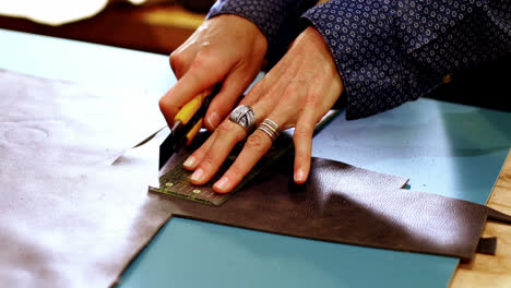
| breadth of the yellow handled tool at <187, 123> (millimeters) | 27 |
